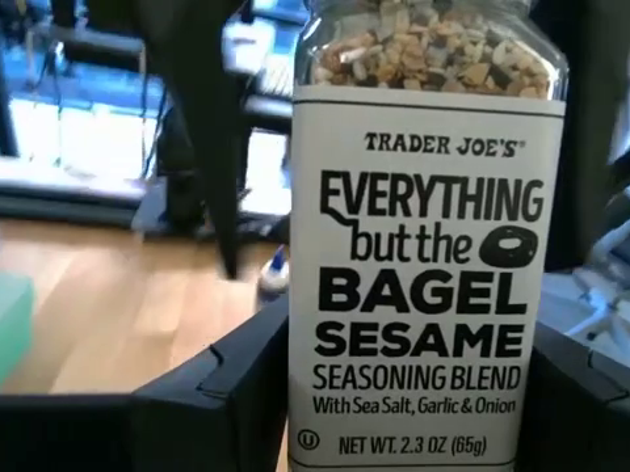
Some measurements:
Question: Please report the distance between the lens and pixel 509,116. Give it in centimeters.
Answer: 6.4 centimeters

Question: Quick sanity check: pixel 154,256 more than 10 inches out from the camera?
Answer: yes

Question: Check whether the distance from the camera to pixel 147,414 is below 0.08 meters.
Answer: yes

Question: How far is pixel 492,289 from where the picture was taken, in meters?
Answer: 0.069 meters

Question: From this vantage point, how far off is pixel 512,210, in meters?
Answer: 0.066 meters

